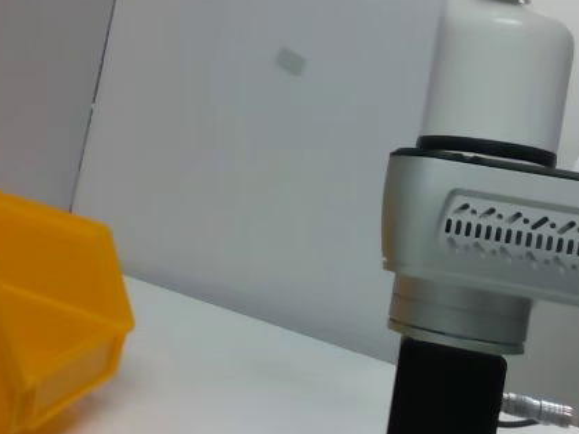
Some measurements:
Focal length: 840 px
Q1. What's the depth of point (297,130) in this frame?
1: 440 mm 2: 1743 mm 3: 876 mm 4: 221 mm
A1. 3

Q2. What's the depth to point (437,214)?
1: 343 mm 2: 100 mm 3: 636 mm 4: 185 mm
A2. 1

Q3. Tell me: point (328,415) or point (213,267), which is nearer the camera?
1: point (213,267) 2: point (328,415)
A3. 2

